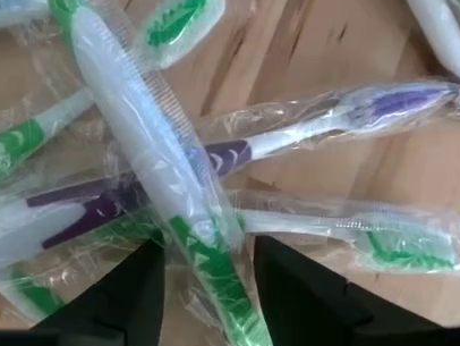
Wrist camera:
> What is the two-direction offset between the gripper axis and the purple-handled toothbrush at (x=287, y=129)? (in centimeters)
It's 2.2 centimeters to the right and 3.2 centimeters up.
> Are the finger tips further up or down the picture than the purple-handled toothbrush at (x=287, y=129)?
The finger tips are further down in the picture.
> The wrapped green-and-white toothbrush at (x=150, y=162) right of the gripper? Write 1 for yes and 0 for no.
0
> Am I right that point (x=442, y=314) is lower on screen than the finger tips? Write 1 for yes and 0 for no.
1.
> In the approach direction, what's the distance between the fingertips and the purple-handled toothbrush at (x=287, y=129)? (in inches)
About 0.6 inches, forward only.
